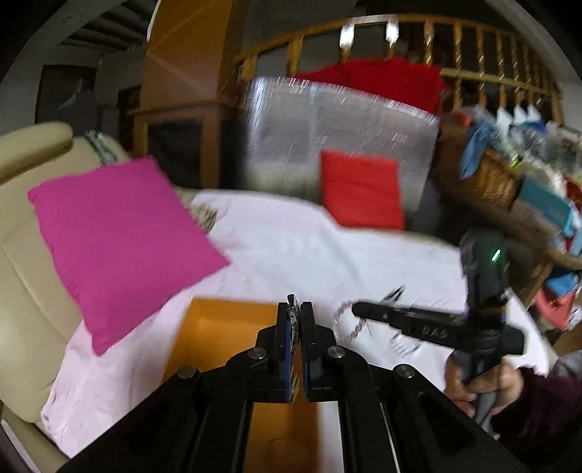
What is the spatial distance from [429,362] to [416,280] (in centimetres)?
28.1

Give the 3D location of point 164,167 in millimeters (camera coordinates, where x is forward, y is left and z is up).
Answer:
(856, 557, 313)

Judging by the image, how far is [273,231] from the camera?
0.676 m

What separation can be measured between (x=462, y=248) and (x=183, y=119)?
0.980 metres

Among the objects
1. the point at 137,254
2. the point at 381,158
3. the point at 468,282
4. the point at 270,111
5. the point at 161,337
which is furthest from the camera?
the point at 381,158

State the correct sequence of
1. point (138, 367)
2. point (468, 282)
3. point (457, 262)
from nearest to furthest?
point (468, 282)
point (138, 367)
point (457, 262)

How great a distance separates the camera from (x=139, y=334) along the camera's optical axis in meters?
0.315

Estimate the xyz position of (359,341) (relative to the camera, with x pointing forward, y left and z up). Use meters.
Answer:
(0.364, -0.124, -0.188)

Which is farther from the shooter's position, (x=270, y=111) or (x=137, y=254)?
(x=270, y=111)

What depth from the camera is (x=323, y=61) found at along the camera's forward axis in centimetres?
92.7

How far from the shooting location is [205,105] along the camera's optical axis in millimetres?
742

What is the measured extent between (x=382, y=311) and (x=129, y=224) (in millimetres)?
452

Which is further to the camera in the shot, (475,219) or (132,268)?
(475,219)

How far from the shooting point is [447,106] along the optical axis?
95.3 centimetres

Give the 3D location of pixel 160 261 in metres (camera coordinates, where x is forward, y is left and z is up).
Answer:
(0.391, 0.258, -0.046)

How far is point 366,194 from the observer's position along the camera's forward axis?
973 mm

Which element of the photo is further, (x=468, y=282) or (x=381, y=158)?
(x=381, y=158)

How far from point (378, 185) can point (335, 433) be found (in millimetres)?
997

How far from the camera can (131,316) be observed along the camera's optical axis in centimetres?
31.3

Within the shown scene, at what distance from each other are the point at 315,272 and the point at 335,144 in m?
0.747

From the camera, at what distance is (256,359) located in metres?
0.075

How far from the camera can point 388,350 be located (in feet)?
1.130

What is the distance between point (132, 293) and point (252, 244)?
38.1cm
